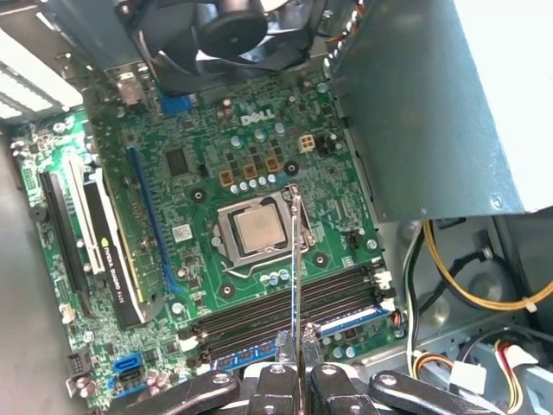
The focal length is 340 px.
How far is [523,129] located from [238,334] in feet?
0.70

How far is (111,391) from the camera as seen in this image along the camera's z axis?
0.802ft

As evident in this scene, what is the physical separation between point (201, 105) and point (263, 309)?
0.16m

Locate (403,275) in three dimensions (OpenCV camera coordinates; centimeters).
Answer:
(10.2, 5.0, 27.2)

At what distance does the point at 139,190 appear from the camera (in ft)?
0.79

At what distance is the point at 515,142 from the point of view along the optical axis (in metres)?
0.14

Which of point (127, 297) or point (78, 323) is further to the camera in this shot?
point (78, 323)

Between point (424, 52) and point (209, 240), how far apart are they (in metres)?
0.19

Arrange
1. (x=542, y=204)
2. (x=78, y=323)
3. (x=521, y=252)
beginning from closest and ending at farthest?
(x=542, y=204) → (x=78, y=323) → (x=521, y=252)

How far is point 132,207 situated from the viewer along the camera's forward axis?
0.21 meters

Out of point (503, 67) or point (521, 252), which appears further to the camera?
point (521, 252)

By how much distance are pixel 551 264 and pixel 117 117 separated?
33.3 cm

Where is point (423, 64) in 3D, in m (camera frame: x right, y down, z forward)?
(0.074, -0.074, 0.169)

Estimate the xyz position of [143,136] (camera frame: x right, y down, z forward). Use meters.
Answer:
(-0.101, -0.059, 0.263)

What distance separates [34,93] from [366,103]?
0.23 metres

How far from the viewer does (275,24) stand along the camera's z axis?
0.662ft

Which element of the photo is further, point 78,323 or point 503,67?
point 78,323

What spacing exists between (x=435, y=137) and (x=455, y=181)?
2.5cm

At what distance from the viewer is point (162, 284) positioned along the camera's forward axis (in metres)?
0.23

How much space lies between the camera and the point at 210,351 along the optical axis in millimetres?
248

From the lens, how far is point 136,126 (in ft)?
0.86

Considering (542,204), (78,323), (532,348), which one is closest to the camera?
(542,204)

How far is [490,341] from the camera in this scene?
0.26 metres
